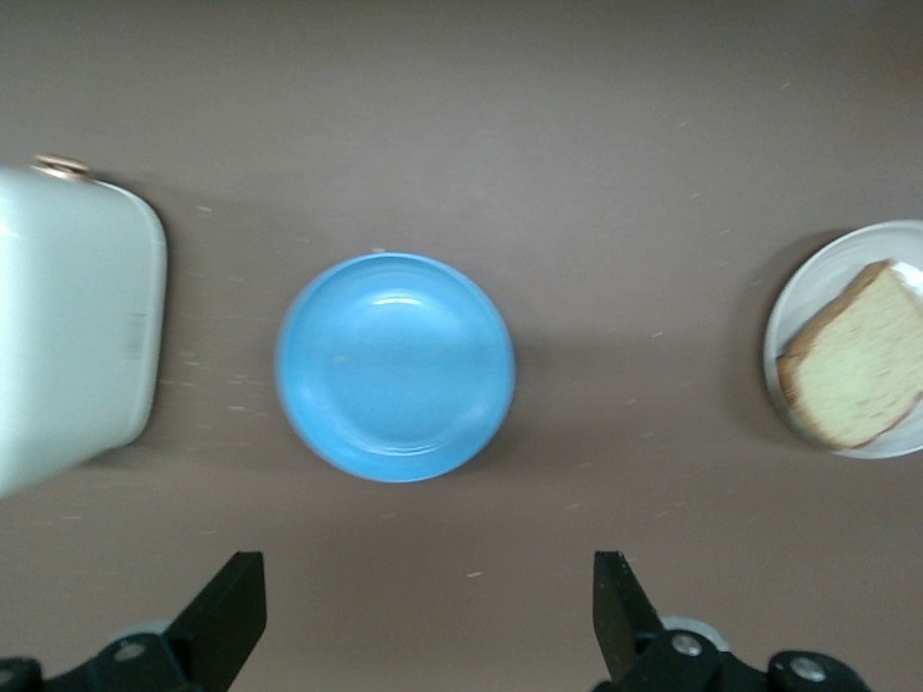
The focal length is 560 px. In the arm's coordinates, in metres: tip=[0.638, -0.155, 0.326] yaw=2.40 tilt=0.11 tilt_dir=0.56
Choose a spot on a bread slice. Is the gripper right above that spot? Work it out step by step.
Bread slice: pixel (851, 371)
Spot straight below the gripper: (465, 351)
Offset right in the picture ≈ 0.319 m
Offset up in the picture ≈ -0.015 m
Picture right, in the arm's axes = (cos(yaw), sin(yaw)) = (cos(2.40), sin(2.40)) = (-0.737, 0.675)
Picture up, in the arm's axes = (-sin(yaw), cos(yaw)) = (-0.675, -0.737)
Move = offset right × picture right + offset up × picture up = 0.319 × (-0.737, 0.675) + (-0.015) × (-0.675, -0.737) = (-0.225, 0.226) m
Target = tip + move = (0.638, -0.155) + (-0.225, 0.226) = (0.413, 0.071) m
Distance to move = √((-0.225)² + 0.226²) = 0.319 m
Lined up (within 0.02 m)? 0.319 ≥ 0.02, so no
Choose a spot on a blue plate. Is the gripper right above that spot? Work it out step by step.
Blue plate: pixel (395, 368)
Spot straight below the gripper: (465, 351)
Offset right in the picture ≈ -0.061 m
Offset up in the picture ≈ -0.014 m
Picture right, in the arm's axes = (cos(yaw), sin(yaw)) = (cos(2.40), sin(2.40)) = (-0.737, 0.675)
Picture up, in the arm's axes = (-sin(yaw), cos(yaw)) = (-0.675, -0.737)
Move = offset right × picture right + offset up × picture up = -0.061 × (-0.737, 0.675) + (-0.014) × (-0.675, -0.737) = (0.054, -0.031) m
Target = tip + move = (0.638, -0.155) + (0.054, -0.031) = (0.692, -0.186) m
Distance to move = √(0.054² + (-0.031)²) = 0.062 m
Lined up (within 0.02 m)? 0.062 ≥ 0.02, so no
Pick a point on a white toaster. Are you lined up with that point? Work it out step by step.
White toaster: pixel (81, 244)
Spot straight below the gripper: (465, 351)
Offset right in the picture ≈ -0.259 m
Offset up in the picture ≈ 0.098 m
Picture right, in the arm's axes = (cos(yaw), sin(yaw)) = (cos(2.40), sin(2.40)) = (-0.737, 0.675)
Picture up, in the arm's axes = (-sin(yaw), cos(yaw)) = (-0.675, -0.737)
Move = offset right × picture right + offset up × picture up = -0.259 × (-0.737, 0.675) + 0.098 × (-0.675, -0.737) = (0.125, -0.247) m
Target = tip + move = (0.638, -0.155) + (0.125, -0.247) = (0.763, -0.402) m
Distance to move = √(0.125² + (-0.247)²) = 0.277 m
Lined up (within 0.02 m)? 0.277 ≥ 0.02, so no
